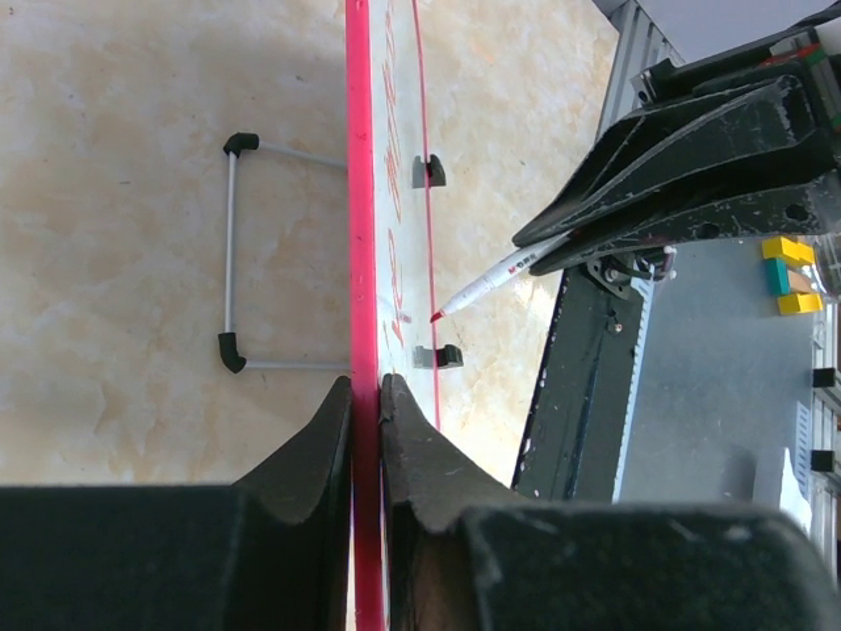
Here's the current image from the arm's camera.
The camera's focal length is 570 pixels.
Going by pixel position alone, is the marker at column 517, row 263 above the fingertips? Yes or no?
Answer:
Yes
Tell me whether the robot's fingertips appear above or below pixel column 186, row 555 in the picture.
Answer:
Above
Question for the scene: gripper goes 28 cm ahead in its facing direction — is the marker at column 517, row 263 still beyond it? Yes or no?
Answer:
No
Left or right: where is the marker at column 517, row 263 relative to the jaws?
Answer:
Right
